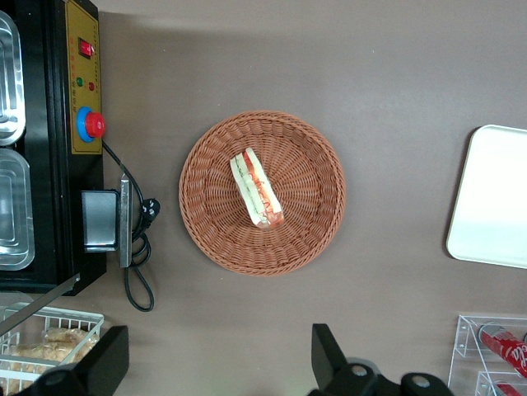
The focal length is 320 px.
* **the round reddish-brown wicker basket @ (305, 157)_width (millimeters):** 290
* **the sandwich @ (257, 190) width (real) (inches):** 2.0
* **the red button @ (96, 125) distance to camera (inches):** 20.3
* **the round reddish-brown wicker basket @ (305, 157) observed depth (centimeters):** 58.8
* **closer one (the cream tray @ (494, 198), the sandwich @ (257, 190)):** sandwich
